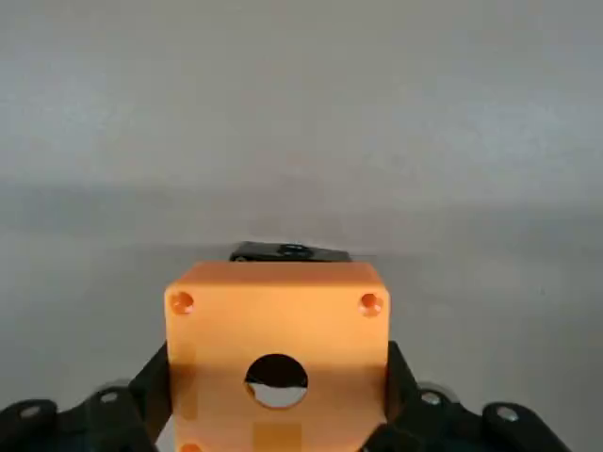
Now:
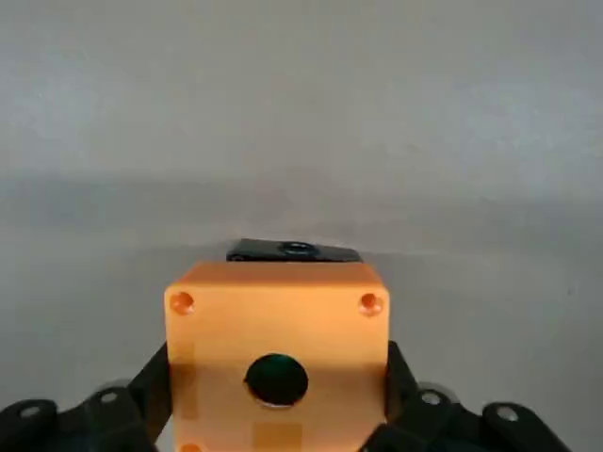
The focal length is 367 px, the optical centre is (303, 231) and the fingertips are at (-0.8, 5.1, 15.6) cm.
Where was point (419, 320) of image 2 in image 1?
[410, 318]
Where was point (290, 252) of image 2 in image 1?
[288, 254]
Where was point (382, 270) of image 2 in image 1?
[381, 271]
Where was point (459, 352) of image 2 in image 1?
[447, 350]
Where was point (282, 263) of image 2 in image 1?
[283, 263]
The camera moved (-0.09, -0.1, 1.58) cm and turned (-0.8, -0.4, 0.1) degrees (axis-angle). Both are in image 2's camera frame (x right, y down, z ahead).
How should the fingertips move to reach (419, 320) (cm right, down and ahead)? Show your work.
Same point in image 1: (410, 318)
Lens distortion: small
With the camera's turn undone = (410, 318) rotated by (0.8, 0.4, -0.1) degrees = (413, 313)
Disparity in y = 313 − 320 = -7 px, too small to triangulate
Depth by eye ≈ 21.4 cm
Right of the camera = (x − centre x) × depth ÷ focal length = (419 − 303) × 21.4 ÷ 367 = 6.8 cm
Down from the camera = (y − centre y) × depth ÷ focal length = (320 − 231) × 21.4 ÷ 367 = 5.2 cm
From the fingertips = (right, down, depth) − fingertips = (6.8, 5.2, 21.4) − (-0.8, 5.1, 15.6) = (7.6, 0.1, 5.8) cm
Is that point where the fingertips would close? no
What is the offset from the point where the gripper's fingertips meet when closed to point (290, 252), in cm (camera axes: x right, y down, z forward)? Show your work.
Same point in image 1: (288, 254)
Lens distortion: small
With the camera's turn undone = (288, 254) rotated by (0.8, 0.4, -0.1) degrees = (291, 249)
Disparity in y = 249 − 252 = -3 px, too small to triangulate
Depth by eye ≈ 19.6 cm
Right of the camera = (x − centre x) × depth ÷ focal length = (290 − 303) × 19.6 ÷ 367 = -0.7 cm
Down from the camera = (y − centre y) × depth ÷ focal length = (252 − 231) × 19.6 ÷ 367 = 1.1 cm
From the fingertips = (right, down, depth) − fingertips = (-0.7, 1.1, 19.6) − (-0.8, 5.1, 15.6) = (0.1, -4.0, 4.0) cm
Is that point where the fingertips would close? no
